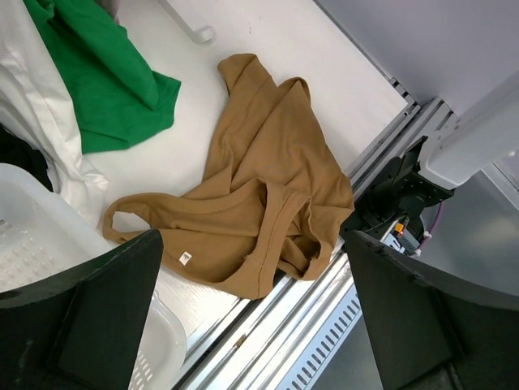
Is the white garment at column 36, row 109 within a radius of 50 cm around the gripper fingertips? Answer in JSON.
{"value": true}
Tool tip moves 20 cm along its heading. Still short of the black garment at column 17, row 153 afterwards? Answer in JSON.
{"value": false}
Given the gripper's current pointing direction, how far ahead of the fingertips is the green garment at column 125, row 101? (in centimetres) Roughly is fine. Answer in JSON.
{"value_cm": 30}
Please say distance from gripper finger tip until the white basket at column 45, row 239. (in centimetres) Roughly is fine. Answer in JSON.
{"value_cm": 34}
